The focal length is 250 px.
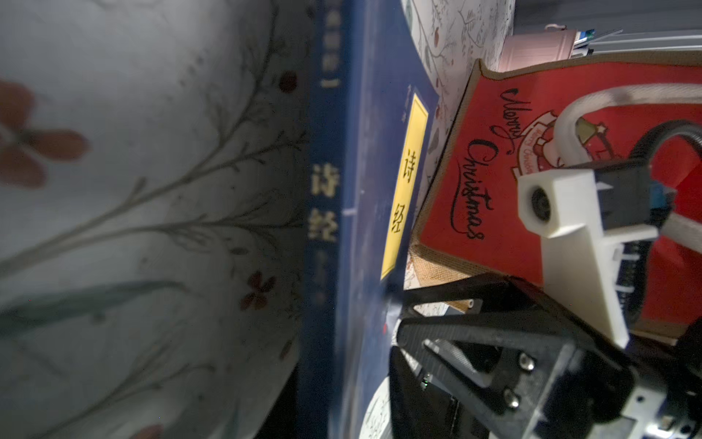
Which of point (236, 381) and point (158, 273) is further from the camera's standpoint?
point (236, 381)

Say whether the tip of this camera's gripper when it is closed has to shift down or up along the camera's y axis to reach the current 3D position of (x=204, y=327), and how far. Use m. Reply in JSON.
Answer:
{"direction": "up", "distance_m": 0.022}

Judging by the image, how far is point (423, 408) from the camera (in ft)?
0.23

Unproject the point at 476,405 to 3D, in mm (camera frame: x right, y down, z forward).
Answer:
(62, 86, 120)

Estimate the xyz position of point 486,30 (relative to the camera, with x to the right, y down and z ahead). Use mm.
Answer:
(180, -234, 325)

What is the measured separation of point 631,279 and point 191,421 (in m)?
0.21

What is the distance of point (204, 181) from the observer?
0.06 metres

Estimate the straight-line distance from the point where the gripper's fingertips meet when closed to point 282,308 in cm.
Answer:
3.2

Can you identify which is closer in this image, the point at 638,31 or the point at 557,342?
the point at 557,342

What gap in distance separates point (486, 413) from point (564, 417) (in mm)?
31

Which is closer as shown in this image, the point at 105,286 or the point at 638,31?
the point at 105,286

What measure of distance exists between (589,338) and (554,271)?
0.04 m

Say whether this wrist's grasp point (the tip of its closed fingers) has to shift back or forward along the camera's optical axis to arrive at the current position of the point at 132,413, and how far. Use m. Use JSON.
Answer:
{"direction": "back", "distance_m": 0.037}

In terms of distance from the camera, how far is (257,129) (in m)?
0.07

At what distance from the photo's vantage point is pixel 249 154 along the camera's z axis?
0.229ft

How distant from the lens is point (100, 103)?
4.3cm

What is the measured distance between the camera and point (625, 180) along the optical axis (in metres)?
0.10

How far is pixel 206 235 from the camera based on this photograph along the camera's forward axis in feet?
0.21

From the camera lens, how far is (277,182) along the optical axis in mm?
80

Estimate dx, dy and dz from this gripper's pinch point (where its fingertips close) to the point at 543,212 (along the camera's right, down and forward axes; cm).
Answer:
(8.8, -5.3, 1.7)

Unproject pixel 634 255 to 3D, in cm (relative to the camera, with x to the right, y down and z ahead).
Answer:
(14.7, 1.8, 12.7)

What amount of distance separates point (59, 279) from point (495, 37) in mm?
535

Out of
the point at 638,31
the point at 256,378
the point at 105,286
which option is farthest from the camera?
the point at 638,31

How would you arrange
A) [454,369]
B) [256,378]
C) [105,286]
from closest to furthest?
[105,286], [256,378], [454,369]

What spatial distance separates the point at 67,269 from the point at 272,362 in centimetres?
7.4

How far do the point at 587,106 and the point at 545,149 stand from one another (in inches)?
1.46

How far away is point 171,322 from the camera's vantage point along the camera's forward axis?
62mm
